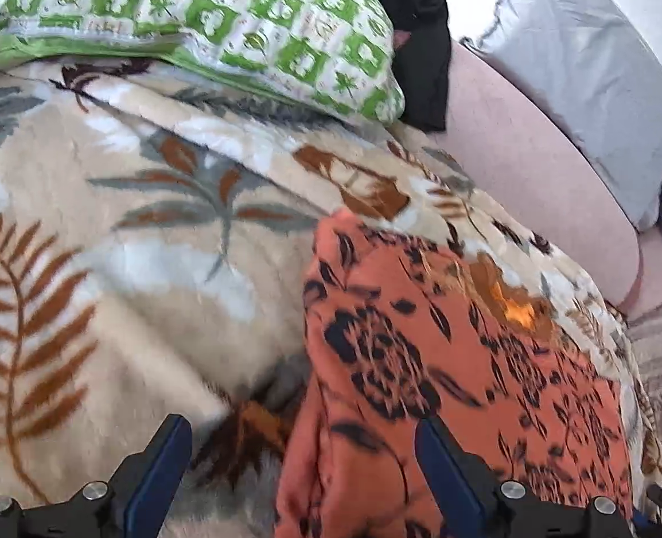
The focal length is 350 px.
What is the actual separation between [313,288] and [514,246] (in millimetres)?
386

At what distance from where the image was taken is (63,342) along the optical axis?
127 millimetres

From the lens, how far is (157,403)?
132mm

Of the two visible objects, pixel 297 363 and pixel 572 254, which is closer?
pixel 297 363

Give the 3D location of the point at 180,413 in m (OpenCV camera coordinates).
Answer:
(-0.066, 0.062, 0.136)

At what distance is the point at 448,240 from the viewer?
0.35 meters

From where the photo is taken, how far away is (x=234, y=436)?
142 millimetres

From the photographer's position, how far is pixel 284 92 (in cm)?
31.5

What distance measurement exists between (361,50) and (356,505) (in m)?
0.35

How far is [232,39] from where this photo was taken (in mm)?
259

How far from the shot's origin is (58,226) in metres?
0.16

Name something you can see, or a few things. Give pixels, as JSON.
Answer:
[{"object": "black cloth", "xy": [417, 18]}]

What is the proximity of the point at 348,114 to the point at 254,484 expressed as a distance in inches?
13.10

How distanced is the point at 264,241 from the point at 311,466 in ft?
0.49

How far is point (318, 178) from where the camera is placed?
0.28 metres

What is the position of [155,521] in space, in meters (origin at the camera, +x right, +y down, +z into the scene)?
(-0.043, 0.061, 0.062)

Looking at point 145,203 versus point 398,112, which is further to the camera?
point 398,112

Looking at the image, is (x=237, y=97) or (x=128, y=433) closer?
(x=128, y=433)
